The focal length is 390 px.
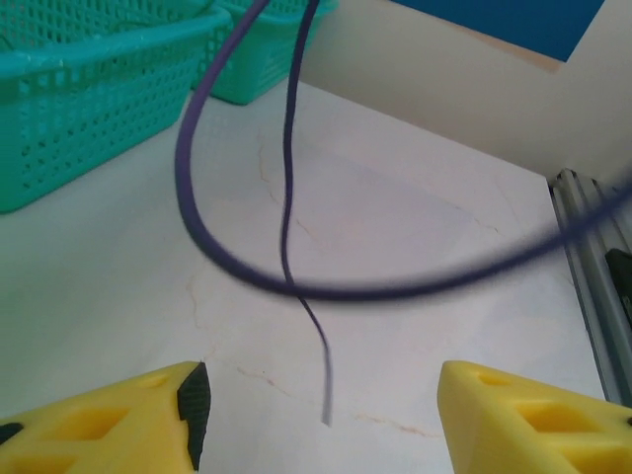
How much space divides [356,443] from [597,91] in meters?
0.552

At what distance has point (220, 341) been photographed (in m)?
0.210

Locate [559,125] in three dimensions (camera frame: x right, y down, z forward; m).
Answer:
(0.340, -0.155, 0.537)

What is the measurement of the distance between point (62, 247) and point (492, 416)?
247mm

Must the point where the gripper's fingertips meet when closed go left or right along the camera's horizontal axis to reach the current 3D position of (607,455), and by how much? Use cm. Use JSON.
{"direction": "right", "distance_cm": 4.3}

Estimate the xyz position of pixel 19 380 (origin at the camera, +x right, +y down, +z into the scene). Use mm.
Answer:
(-131, 64, 170)

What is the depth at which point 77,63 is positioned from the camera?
19.3 cm

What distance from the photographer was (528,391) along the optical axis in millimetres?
73

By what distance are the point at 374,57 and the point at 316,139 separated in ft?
0.775

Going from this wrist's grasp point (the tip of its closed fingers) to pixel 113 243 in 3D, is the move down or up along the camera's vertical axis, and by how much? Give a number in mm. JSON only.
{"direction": "up", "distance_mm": 30}

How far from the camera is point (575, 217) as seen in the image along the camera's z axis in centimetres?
45.1

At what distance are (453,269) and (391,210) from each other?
7.8 cm

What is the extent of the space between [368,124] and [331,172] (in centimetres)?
15.0

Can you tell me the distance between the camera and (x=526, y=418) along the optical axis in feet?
0.231

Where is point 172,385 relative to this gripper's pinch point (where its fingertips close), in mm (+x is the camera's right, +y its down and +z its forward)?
(-31, -5, -16)

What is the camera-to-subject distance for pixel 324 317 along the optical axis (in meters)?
0.241

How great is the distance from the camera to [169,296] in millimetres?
223

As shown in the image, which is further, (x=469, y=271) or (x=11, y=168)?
(x=469, y=271)

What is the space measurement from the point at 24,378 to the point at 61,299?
4.5 centimetres

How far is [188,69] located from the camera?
328mm

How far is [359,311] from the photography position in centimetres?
25.2

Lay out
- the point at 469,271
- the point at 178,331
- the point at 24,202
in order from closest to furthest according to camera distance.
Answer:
the point at 178,331 < the point at 24,202 < the point at 469,271

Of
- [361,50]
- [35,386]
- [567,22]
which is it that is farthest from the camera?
[361,50]

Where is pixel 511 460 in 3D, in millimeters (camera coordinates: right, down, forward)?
(31, 35, 61)

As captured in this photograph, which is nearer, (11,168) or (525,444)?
(525,444)

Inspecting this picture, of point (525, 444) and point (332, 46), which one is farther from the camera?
point (332, 46)

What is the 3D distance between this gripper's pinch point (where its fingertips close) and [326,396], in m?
0.118
